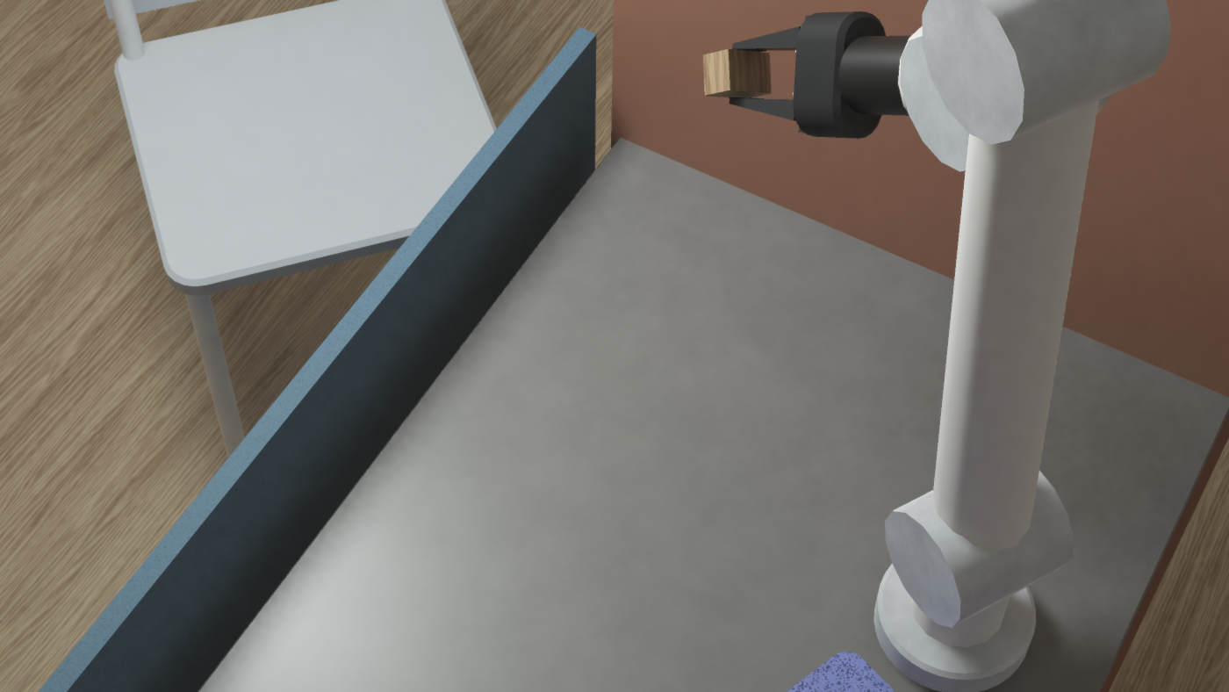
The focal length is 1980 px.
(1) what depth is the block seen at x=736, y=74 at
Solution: ~1.68 m
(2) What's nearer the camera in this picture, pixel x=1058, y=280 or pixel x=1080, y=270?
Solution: pixel x=1058, y=280
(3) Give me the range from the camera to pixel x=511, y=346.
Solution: ~1.95 m
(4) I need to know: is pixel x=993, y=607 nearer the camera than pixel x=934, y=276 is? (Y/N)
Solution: Y
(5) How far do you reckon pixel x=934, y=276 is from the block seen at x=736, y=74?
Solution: ~0.43 m
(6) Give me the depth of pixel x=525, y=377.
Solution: ~1.93 m
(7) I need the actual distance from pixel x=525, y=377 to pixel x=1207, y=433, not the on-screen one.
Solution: ~0.66 m
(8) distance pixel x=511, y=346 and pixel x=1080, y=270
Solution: ~0.56 m
